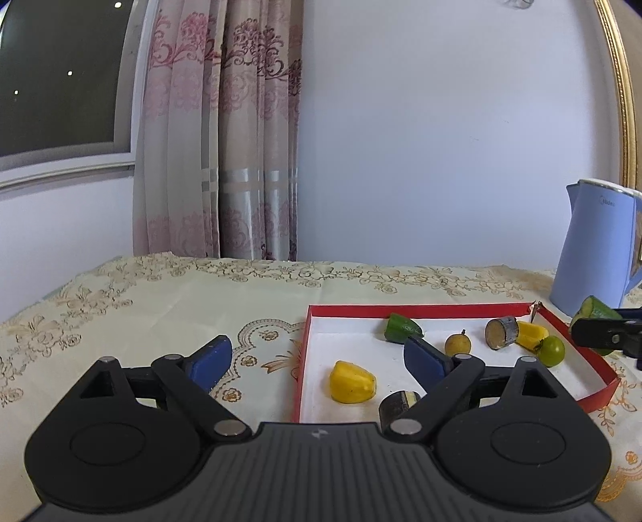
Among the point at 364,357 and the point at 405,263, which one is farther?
the point at 405,263

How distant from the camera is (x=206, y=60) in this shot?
0.68 metres

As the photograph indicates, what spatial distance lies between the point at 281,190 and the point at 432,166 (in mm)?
573

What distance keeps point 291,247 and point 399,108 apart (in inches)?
28.64

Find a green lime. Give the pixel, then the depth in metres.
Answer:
(552, 350), 0.246 metres

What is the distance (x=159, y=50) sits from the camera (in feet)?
1.96

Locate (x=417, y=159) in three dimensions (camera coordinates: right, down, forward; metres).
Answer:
(0.371, -0.404, 1.038)

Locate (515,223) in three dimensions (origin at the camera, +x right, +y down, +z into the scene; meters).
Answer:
(0.723, -0.160, 0.924)

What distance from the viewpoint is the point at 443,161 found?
99.4 cm

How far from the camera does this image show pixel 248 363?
0.29m

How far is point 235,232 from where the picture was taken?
87.6cm

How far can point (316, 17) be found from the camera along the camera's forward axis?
1007mm

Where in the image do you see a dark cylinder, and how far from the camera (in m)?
(502,332), 0.289 m

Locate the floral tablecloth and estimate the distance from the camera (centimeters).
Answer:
[161,305], 38.8 centimeters

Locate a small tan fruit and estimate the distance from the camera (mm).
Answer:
(458, 344), 280 mm

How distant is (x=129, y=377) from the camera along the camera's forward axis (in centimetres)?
8.3

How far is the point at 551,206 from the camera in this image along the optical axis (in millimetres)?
824

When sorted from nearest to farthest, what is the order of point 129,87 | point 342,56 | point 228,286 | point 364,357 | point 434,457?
point 434,457, point 364,357, point 228,286, point 129,87, point 342,56

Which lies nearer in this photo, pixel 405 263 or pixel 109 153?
pixel 109 153

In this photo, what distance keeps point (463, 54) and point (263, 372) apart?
1220 millimetres

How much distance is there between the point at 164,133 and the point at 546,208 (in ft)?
4.13
